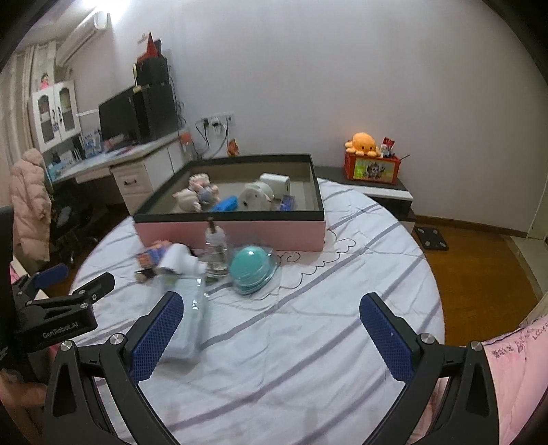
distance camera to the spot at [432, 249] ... 118 cm
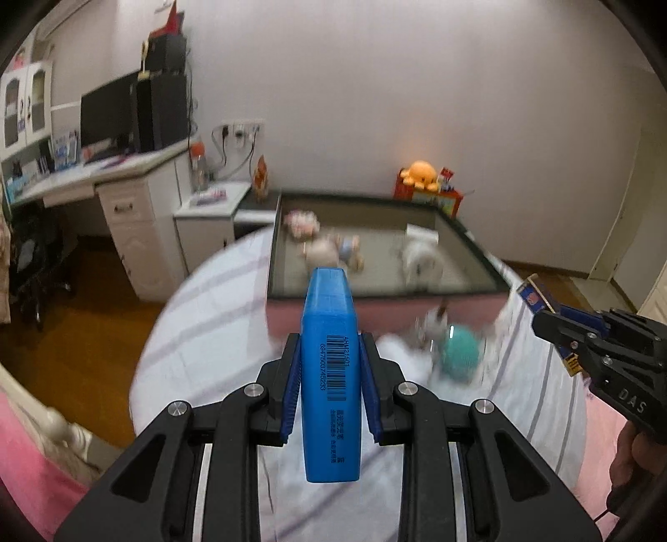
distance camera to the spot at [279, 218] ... 34 cm
